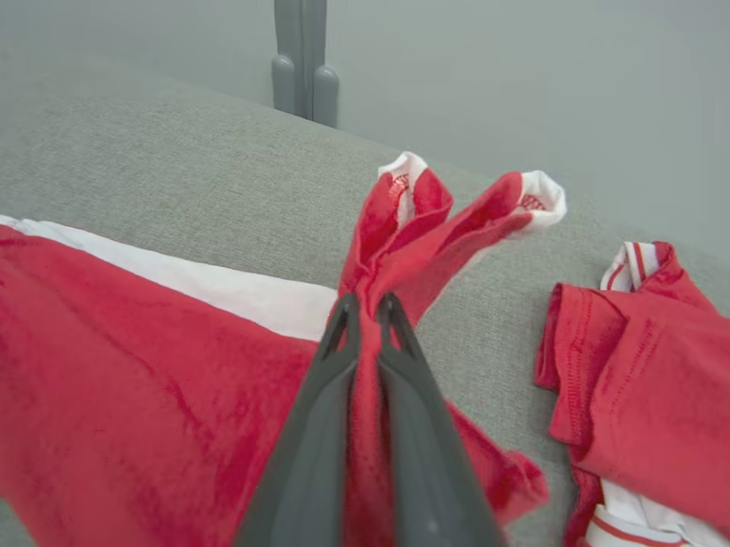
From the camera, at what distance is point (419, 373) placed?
7.5 cm

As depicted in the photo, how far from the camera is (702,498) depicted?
0.557ft

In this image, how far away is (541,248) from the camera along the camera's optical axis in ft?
0.912

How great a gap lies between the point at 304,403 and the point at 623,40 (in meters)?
0.562

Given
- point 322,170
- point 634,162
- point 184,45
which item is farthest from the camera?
point 184,45

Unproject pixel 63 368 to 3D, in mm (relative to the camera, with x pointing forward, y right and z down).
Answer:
(156, -131, 42)

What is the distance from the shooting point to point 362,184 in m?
0.288

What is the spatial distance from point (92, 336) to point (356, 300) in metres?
0.141

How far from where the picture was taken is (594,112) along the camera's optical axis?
50.9cm

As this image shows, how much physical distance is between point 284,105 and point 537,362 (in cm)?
59.1

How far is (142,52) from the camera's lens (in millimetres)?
643

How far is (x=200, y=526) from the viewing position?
141 millimetres

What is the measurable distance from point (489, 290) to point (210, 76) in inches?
25.30

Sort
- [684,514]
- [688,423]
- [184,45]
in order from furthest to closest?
[184,45] > [688,423] > [684,514]

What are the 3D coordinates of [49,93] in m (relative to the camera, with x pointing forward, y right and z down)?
(0.291, -0.260, -0.149)

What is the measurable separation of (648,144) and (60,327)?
2.212ft

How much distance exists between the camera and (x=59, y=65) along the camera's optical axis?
0.315m

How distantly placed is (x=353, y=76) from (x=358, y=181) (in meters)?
0.366

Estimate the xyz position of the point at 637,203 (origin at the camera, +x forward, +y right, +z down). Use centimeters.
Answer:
(60.2, 43.4, -11.2)

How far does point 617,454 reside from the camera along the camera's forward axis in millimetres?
175

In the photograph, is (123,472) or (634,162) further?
(634,162)

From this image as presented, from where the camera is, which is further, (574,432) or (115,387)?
(574,432)

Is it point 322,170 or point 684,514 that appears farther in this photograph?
point 322,170
